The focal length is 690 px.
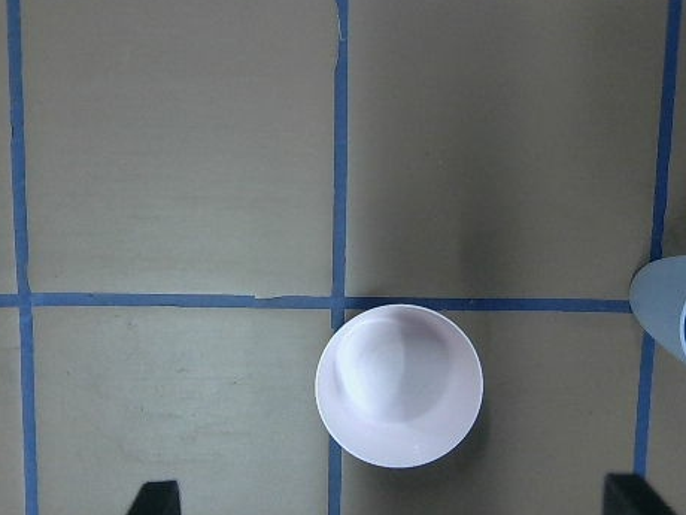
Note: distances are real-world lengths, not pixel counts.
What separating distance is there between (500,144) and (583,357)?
177 millimetres

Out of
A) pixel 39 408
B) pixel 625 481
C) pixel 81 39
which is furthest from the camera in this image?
pixel 39 408

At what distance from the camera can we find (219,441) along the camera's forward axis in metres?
0.54

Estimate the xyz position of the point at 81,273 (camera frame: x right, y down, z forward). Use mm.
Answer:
(-199, 12, 524)

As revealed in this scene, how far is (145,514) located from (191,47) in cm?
43.1

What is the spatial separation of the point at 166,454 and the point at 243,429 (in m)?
0.06

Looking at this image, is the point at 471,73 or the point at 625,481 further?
the point at 471,73

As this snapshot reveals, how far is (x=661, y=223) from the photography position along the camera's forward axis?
0.52 meters

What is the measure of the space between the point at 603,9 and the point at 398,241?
22.4 cm

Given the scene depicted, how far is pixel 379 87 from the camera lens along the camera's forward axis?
0.51 m

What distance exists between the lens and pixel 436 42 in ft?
1.66

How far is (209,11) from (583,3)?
0.895 ft

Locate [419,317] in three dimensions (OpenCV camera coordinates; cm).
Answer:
(5.7, 4.4, 51.5)

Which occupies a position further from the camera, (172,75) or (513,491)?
(513,491)

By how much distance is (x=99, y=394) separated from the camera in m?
0.54

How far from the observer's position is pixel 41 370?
0.53 meters

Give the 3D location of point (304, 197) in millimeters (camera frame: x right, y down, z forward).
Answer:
(-29, -45, 519)

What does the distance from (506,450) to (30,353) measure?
0.38m

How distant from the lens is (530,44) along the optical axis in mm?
506

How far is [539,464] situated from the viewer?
547mm

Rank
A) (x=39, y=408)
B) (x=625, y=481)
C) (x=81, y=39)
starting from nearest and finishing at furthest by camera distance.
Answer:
(x=625, y=481) → (x=81, y=39) → (x=39, y=408)

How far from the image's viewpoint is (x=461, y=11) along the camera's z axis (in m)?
0.50

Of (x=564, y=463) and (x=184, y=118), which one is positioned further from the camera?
(x=564, y=463)
